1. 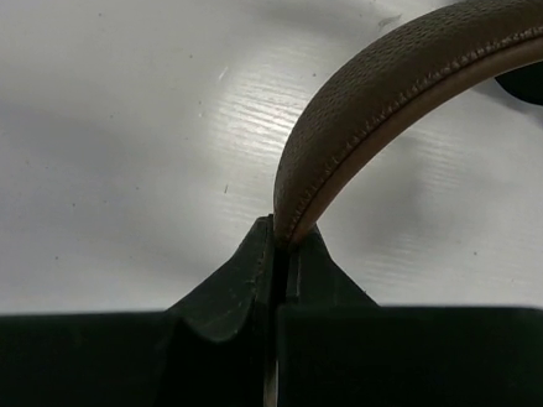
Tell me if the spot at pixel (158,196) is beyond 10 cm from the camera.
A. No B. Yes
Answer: B
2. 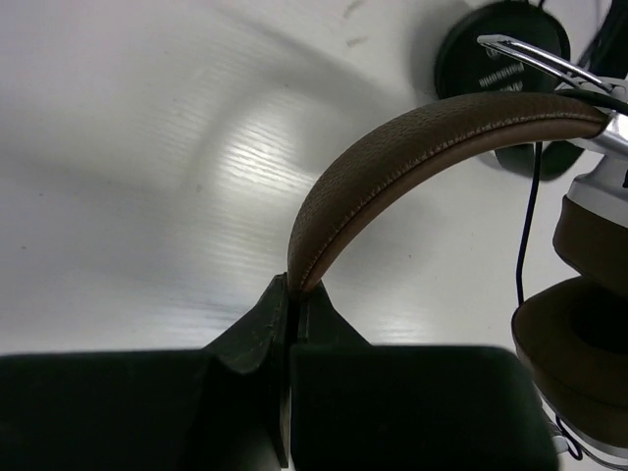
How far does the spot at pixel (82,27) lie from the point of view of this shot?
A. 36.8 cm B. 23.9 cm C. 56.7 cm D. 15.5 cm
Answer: D
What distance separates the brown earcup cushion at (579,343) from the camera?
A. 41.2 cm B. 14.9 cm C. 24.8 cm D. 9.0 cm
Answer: B
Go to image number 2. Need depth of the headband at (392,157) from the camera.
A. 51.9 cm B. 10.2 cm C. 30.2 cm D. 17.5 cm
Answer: B
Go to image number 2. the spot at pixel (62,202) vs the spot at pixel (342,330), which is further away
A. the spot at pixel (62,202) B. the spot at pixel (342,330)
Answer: A
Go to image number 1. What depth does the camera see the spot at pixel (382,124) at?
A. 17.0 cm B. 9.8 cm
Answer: B
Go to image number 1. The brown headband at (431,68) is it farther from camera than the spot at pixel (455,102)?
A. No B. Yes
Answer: A
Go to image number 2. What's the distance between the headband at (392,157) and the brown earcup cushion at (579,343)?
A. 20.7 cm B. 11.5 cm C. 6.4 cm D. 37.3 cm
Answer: B
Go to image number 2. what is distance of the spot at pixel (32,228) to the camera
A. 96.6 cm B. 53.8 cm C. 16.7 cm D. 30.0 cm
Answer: C
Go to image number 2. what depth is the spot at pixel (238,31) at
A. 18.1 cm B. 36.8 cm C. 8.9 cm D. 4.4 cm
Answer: A
